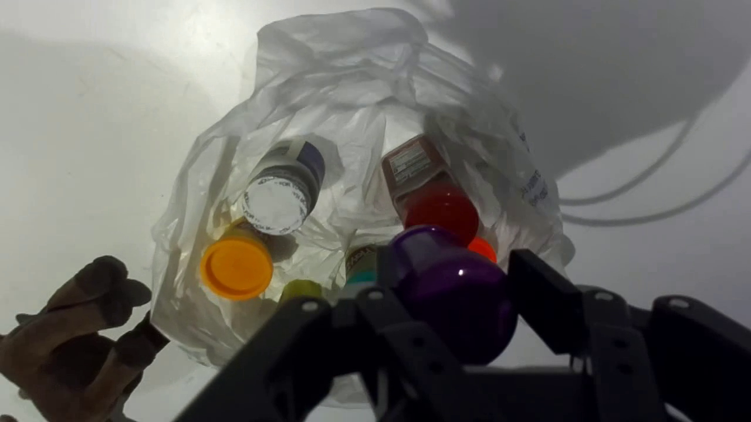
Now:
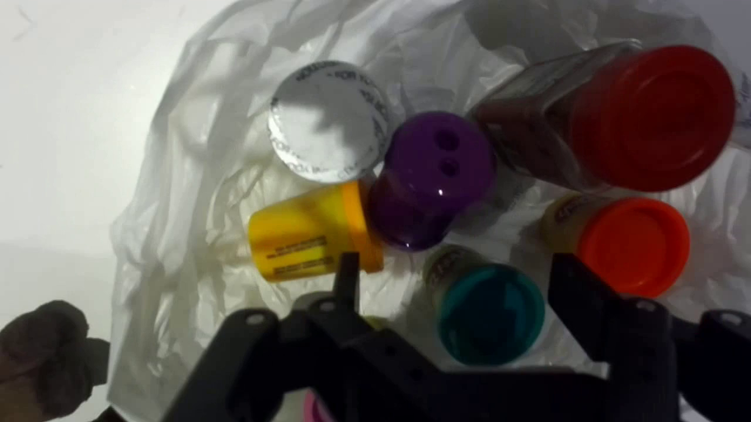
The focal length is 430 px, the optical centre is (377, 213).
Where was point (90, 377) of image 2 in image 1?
[130, 302]
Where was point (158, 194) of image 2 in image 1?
[178, 216]
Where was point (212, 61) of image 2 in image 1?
[211, 149]
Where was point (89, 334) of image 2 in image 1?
[128, 276]
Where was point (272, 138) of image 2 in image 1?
[245, 210]
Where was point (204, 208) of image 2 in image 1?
[204, 219]
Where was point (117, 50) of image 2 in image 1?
[145, 107]
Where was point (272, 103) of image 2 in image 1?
[245, 194]
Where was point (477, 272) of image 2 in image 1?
[367, 268]
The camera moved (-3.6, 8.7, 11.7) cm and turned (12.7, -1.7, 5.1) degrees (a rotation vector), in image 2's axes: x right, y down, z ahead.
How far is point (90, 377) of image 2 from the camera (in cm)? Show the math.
In image 1: (130, 302)
Lens distortion: small
Corrected for the turn = (130, 302) rotated by (-12.7, 1.7, -5.1) degrees = (142, 429)
Parallax in x = 142 − 90 = 52 px
Pixels from centre = 142 − 377 = -235 px
Depth = (focal length × move right − pixels from centre × move ahead) / parallax = (430 × (-3.6) − (-235) × 11.7) / 52 = (-1548 − (-2749.5)) / 52 = 1201.5 / 52 = 23.1 cm
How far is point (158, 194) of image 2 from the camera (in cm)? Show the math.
In image 1: (178, 216)
Lens distortion: small
Corrected for the turn = (178, 216) rotated by (-12.7, 1.7, -5.1) degrees = (193, 330)
Parallax in y = 330 − 194 = 136 px
Pixels from centre = 330 − 213 = 117 px
Depth = (focal length × move down − pixels from centre × move ahead) / parallax = (430 × 8.7 − 117 × 11.7) / 136 = (3741 − 1368.9) / 136 = 2372.1 / 136 = 17.4 cm
